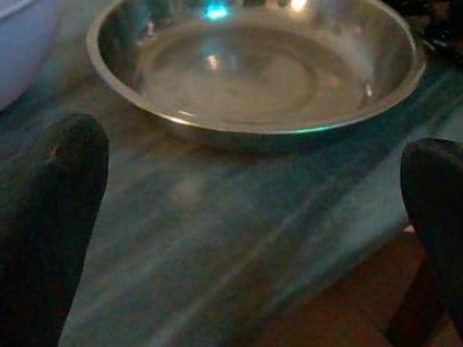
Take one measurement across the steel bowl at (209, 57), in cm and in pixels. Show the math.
Physical span ≈ 14.7 cm
Endpoints: (88, 50), (423, 71)
Apparent span = √((423 − 88)² + (71 − 50)²) = 336 px
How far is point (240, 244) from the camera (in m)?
0.164
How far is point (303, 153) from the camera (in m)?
0.199
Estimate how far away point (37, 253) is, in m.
0.067
